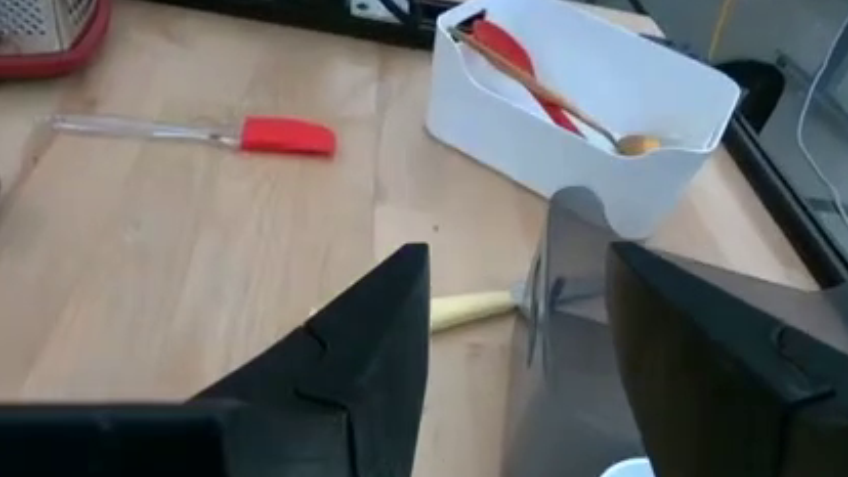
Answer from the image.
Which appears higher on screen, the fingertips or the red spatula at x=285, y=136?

the red spatula at x=285, y=136

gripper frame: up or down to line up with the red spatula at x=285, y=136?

down

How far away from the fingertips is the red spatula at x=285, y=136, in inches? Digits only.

13

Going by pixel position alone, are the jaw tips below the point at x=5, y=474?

no

